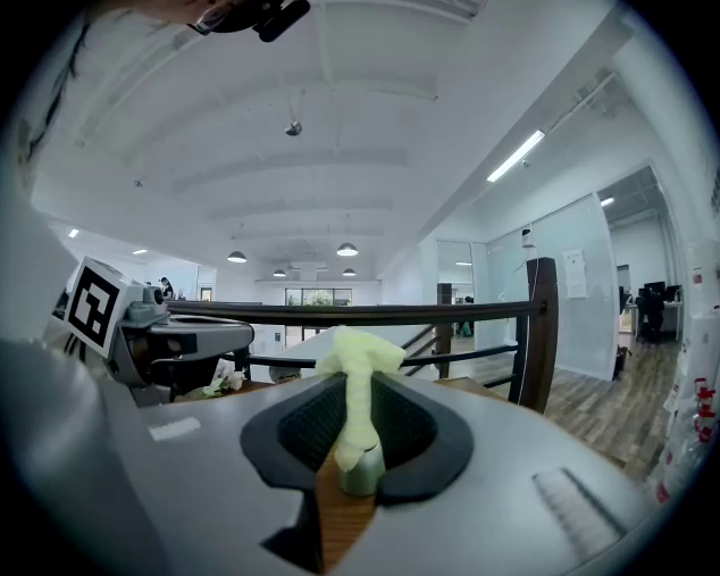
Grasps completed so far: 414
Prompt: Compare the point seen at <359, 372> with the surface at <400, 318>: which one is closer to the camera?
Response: point seen at <359, 372>

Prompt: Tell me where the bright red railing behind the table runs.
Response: The railing isn't bright red; it's dark brown or black, and it runs across the middle of the view behind the table.

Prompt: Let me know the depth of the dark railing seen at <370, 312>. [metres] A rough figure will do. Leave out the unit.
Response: 0.7

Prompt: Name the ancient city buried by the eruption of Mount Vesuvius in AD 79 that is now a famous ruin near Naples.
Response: Pompeii

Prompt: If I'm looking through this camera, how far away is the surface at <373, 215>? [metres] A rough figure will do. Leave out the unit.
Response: 4.8

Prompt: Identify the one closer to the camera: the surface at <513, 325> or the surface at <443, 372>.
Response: surface at <443, 372>

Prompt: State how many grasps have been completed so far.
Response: 414 grasps have been completed so far.

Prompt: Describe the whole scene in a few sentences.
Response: A wide-angle camera looks over a pale table, with a gripper's dark pads around a soft-looking yellowish item in the middle. Behind it, a dark railing overlooks a large white room with hanging lamps. On the right are glass-like partitions, a wooden-looking floor and a doorway into another room.

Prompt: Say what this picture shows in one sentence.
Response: A fisheye view shows a pale yellow-green item held between two dark gripper pads above a light surface, with a railing and a bright white interior behind.

